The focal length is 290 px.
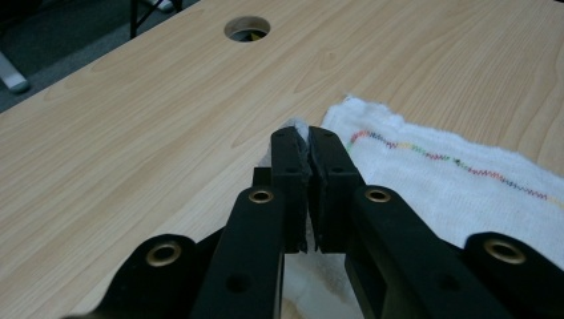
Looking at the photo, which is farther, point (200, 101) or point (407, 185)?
point (200, 101)

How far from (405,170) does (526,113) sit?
125 mm

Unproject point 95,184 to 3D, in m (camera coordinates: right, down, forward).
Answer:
(-0.131, 0.018, 0.202)

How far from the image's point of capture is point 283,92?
251mm

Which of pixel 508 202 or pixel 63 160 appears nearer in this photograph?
pixel 508 202

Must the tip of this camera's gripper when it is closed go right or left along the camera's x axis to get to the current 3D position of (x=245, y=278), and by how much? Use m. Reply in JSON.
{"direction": "left", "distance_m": 0.017}

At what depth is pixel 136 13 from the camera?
1.052 metres

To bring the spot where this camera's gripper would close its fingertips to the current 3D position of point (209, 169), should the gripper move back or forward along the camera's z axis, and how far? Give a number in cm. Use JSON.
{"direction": "forward", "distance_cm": 9.5}

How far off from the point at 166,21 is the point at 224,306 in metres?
0.341

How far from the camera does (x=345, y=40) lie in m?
0.292

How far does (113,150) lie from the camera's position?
218 mm

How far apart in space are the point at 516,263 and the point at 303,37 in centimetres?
28.1

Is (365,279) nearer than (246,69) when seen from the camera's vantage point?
Yes

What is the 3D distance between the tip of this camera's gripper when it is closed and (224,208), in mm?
95

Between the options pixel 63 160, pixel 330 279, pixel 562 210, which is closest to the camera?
pixel 330 279

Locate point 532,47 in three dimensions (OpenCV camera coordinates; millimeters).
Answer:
(249, -111, 282)

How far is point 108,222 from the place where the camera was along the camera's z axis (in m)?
0.186

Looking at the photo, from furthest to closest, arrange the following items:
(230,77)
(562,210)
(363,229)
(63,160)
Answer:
1. (230,77)
2. (63,160)
3. (562,210)
4. (363,229)

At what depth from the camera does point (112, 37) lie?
142.6 centimetres

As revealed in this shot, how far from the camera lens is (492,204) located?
0.623 feet

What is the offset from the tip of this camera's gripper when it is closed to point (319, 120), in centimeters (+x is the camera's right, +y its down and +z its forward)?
(2.1, -3.8, 12.1)

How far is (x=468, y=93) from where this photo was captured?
0.248 meters

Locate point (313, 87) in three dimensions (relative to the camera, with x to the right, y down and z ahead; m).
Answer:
(0.029, -0.064, 0.254)

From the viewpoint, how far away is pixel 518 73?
0.857 ft

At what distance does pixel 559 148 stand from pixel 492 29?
6.09 inches

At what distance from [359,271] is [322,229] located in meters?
0.015

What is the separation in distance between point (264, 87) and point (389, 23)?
0.164 metres
